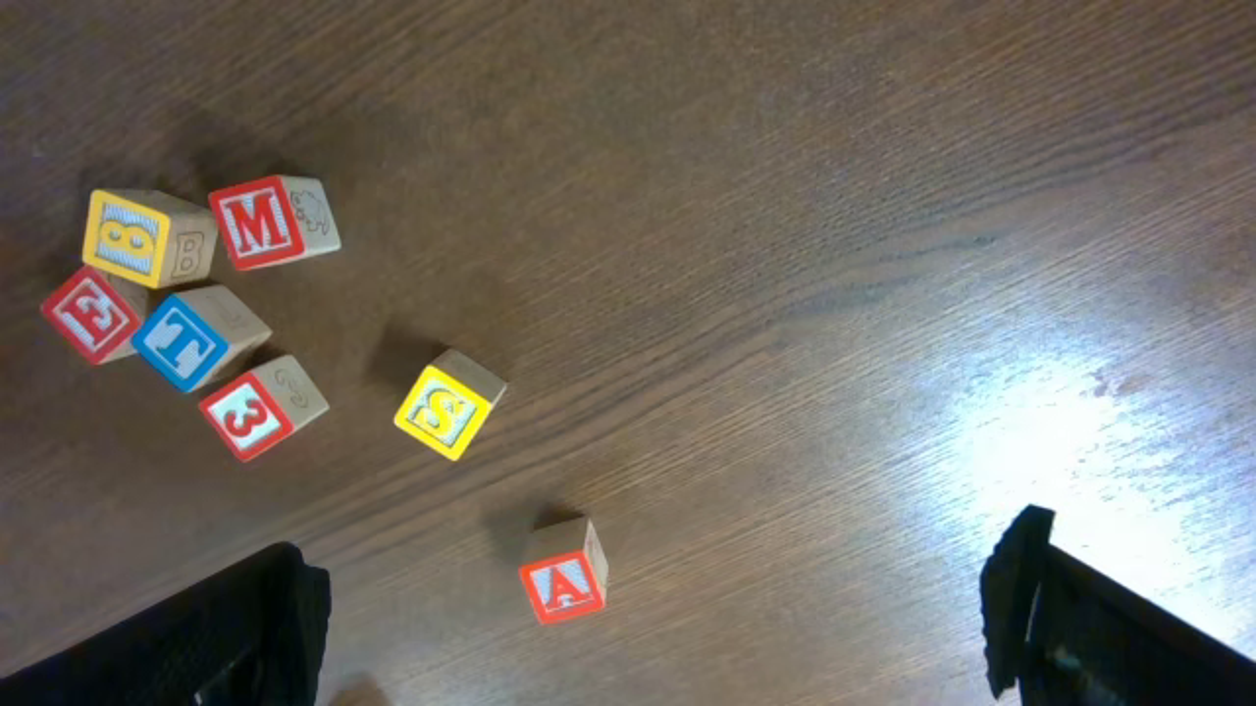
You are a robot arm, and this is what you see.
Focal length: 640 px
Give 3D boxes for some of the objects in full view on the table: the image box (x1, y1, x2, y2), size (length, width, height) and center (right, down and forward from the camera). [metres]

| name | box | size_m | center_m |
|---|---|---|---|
| red letter block | [208, 176, 340, 271] | [0.035, 0.032, 0.031] | [-0.138, -0.053, 0.255] |
| yellow letter block | [394, 351, 506, 461] | [0.035, 0.031, 0.031] | [-0.073, 0.019, 0.270] |
| red letter block | [520, 518, 608, 624] | [0.033, 0.032, 0.031] | [-0.027, 0.096, 0.288] |

